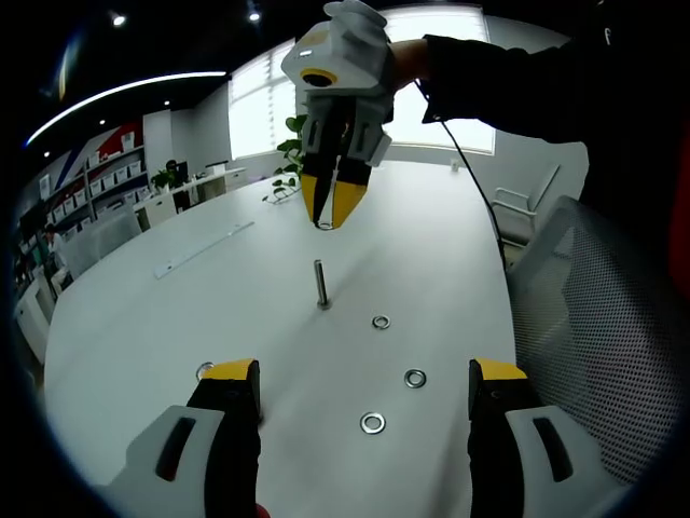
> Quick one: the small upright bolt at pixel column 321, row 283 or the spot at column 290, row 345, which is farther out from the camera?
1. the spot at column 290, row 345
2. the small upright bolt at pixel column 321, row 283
2
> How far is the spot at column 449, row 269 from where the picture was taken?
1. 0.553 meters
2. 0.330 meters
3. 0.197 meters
2
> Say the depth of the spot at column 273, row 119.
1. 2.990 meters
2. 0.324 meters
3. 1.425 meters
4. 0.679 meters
1
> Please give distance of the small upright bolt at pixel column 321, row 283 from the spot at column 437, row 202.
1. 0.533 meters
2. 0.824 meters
1
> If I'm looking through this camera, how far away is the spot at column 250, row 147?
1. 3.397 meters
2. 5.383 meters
1
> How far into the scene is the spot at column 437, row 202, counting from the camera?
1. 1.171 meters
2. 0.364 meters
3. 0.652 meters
3
